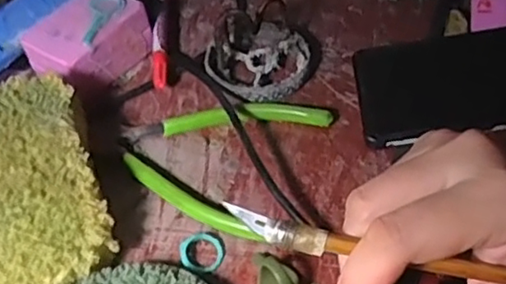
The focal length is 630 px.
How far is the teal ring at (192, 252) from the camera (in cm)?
33.3
